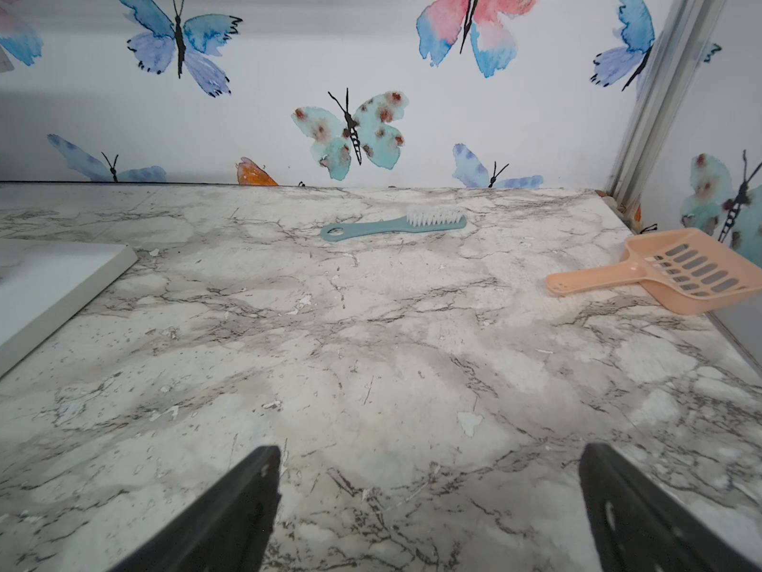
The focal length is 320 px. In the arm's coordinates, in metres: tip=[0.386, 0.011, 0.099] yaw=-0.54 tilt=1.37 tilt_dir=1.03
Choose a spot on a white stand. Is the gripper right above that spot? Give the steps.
White stand: at (47, 277)
Where the gripper would land: (426, 562)
Gap right in the picture ≈ -0.312 m
Gap up in the picture ≈ 0.164 m
Picture right, in the arm's axes = (cos(yaw), sin(yaw)) = (cos(-0.54), sin(-0.54)) = (0.858, -0.514)
Picture up, in the arm's axes = (-sin(yaw), cos(yaw)) = (0.514, 0.858)
Move = gap right * picture right + gap up * picture up = -0.312 * (0.858, -0.514) + 0.164 * (0.514, 0.858) = (-0.183, 0.301) m
Goal = tip + move = (0.386, 0.011) + (-0.183, 0.301) = (0.203, 0.312) m
Length of the move = sqrt((-0.183)^2 + 0.301^2) = 0.352 m
Lined up (within 0.02 m)? 0.352 >= 0.02, so no
